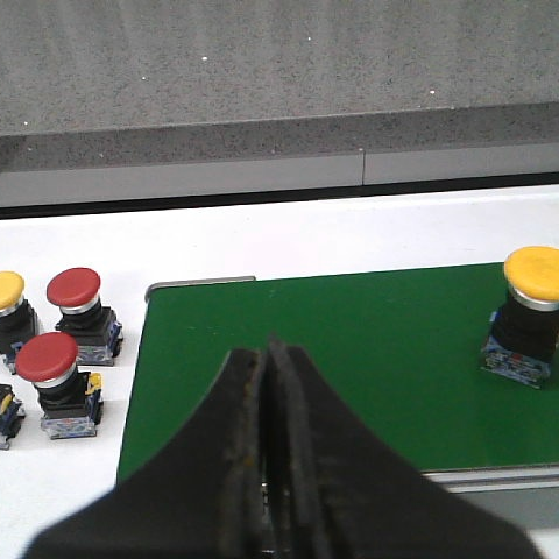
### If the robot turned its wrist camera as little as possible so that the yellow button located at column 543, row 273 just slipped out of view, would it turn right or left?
left

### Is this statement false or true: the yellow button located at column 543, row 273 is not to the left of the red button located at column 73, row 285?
true

